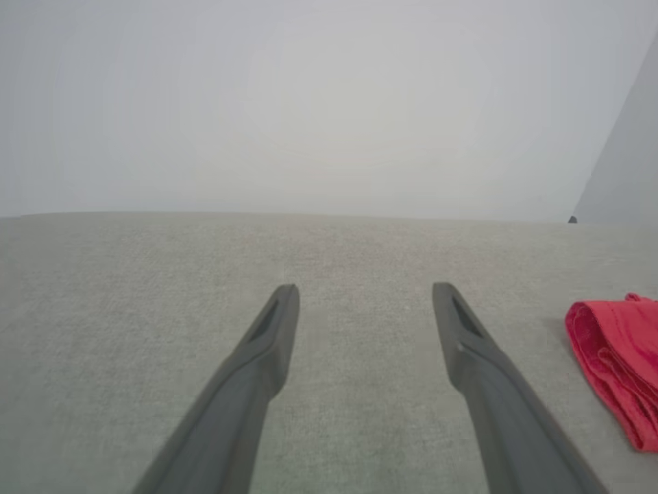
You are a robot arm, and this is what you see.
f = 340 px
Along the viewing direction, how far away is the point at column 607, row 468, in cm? 13.8 centimetres.
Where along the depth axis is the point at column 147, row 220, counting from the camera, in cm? 34.8 centimetres.
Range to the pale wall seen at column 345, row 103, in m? 0.527 metres.
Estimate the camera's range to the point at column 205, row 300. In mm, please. 238 millimetres.
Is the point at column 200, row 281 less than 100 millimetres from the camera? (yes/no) No.
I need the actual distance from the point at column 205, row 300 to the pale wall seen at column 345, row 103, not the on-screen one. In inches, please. 15.9 inches.
